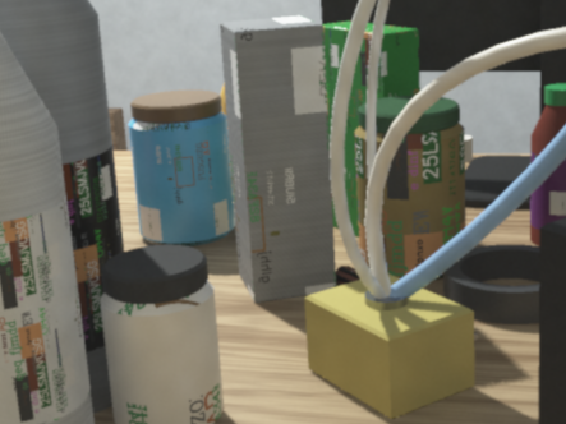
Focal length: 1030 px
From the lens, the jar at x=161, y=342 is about 22.2 inches away.
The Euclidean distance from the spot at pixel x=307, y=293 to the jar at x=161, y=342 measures 9.4 inches.
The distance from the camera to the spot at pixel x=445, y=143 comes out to 30.2 inches.
